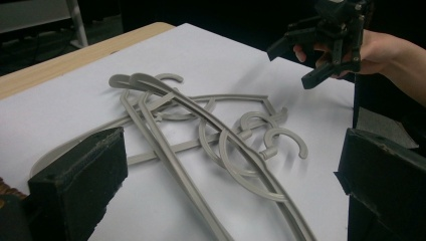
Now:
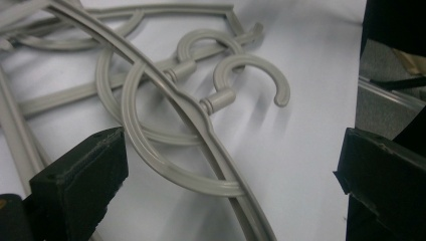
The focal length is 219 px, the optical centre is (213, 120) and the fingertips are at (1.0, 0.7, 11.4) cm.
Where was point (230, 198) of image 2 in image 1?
[278, 203]
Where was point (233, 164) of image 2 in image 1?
[281, 185]
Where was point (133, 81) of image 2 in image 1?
[224, 138]
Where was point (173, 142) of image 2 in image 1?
[244, 174]
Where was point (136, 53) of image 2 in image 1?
[220, 123]
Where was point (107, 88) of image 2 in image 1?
[206, 142]
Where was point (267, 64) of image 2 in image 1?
[293, 134]
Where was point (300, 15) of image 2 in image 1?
[310, 102]
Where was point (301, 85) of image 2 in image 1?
[314, 147]
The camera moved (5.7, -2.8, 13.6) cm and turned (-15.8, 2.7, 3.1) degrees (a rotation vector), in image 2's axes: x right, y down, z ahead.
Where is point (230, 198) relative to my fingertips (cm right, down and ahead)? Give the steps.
Same point in image 1: (278, 203)
Lens distortion: small
With the camera's turn undone = (278, 203) rotated by (15.8, -2.7, -3.1) degrees = (266, 135)
Shift in y = 135 - 198 = -63 px
Pixels from centre = 135 - 120 = 15 px
Depth = (focal length × move down - pixels from centre × move ahead) / shift = (219 × (-2.8) - 15 × 13.6) / (-63) = (-613.2 - 204) / (-63) = -817.2 / (-63) = 13.0 cm
Right of the camera = (x - centre x) × depth / focal length = (230 - 213) × 13.0 / 219 = 1.0 cm
Down from the camera = (y - centre y) × depth / focal length = (198 - 120) × 13.0 / 219 = 4.6 cm
Offset = (right, down, depth) - fingertips = (1.0, 4.6, 13.0) - (1.0, 0.7, 11.4) = (0.0, 3.9, 1.6) cm
Would closing now pinch that exact spot? no
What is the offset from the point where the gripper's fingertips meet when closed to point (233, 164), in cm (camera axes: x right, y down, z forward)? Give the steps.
Same point in image 1: (281, 185)
Lens distortion: small
With the camera's turn undone = (281, 185) rotated by (15.8, -2.7, -3.1) degrees = (269, 119)
Shift in y = 119 - 164 = -45 px
Pixels from centre = 119 - 120 = -1 px
Depth = (focal length × move down - pixels from centre × move ahead) / shift = (219 × (-2.8) - (-1) × 13.6) / (-45) = (-613.2 - (-13.6)) / (-45) = -599.6 / (-45) = 13.3 cm
Right of the camera = (x - centre x) × depth / focal length = (233 - 213) × 13.3 / 219 = 1.2 cm
Down from the camera = (y - centre y) × depth / focal length = (164 - 120) × 13.3 / 219 = 2.7 cm
Offset = (right, down, depth) - fingertips = (1.2, 2.7, 13.3) - (1.0, 0.7, 11.4) = (0.2, 2.0, 1.9) cm
Would closing now pinch that exact spot? no
